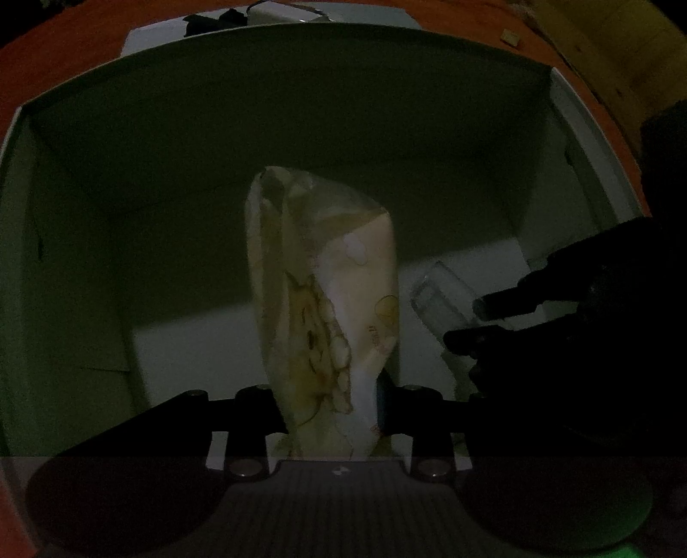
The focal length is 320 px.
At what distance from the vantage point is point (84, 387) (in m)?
0.14

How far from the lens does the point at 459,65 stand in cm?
16.4

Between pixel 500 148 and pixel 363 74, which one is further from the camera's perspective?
pixel 500 148

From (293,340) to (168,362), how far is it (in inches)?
5.35

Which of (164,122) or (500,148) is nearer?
(164,122)

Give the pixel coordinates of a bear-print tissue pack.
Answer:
[322,300]

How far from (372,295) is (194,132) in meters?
0.15

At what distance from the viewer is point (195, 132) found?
6.58 inches

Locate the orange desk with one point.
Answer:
(64, 56)

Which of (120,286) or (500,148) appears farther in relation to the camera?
(500,148)

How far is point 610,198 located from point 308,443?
265mm

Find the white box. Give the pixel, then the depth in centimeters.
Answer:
(171, 128), 15.4 centimeters

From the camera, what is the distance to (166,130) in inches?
6.07

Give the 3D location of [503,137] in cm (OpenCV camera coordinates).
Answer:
(16.6, -17.3, 27.0)

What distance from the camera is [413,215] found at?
0.28m

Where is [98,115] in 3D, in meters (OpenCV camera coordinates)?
(-0.131, -0.103, 0.115)

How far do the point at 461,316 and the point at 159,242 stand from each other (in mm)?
242

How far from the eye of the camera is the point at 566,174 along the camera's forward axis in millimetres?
211

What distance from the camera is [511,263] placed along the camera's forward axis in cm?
29.3

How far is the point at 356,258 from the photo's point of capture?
17.3cm
